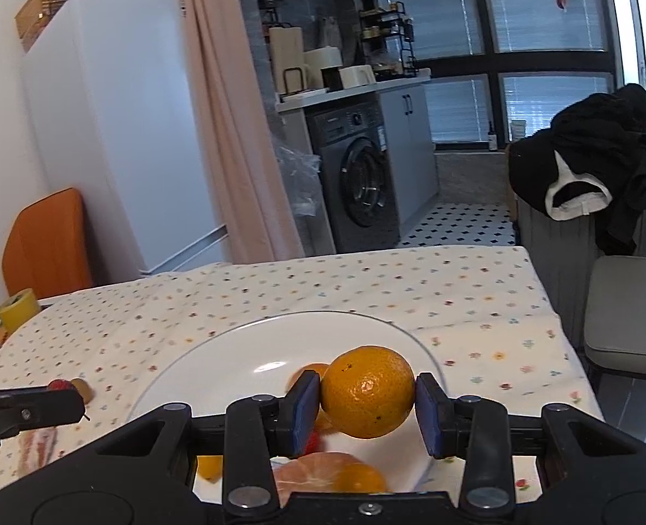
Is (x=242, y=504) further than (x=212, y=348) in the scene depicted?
No

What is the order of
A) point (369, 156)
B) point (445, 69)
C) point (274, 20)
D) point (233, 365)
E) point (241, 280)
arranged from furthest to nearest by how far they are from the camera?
point (445, 69) → point (369, 156) → point (274, 20) → point (241, 280) → point (233, 365)

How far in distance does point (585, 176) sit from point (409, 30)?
201.9cm

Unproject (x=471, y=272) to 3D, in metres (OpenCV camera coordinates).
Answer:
(0.149, 0.009, 0.390)

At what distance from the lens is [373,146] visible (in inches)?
77.44

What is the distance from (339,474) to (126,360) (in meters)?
0.301

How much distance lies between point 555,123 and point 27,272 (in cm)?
170.3

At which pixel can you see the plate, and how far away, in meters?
(250, 349), 0.307 meters

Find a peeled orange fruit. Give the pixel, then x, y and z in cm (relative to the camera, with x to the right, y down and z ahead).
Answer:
(323, 471), at (-0.2, 10.8, 19.2)

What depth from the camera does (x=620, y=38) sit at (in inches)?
58.84

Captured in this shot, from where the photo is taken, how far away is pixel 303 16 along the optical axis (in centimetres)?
231.6

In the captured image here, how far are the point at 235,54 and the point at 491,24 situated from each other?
5.985ft

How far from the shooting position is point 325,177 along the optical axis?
169.0cm

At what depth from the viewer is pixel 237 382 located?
0.293m

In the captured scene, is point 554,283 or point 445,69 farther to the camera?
point 445,69

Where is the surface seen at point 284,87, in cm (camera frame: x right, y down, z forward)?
(-17.9, -74.5, 162.3)

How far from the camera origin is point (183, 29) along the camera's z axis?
1080 mm

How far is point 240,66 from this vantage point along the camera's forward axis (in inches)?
46.89

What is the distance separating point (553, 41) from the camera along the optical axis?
1.917 meters
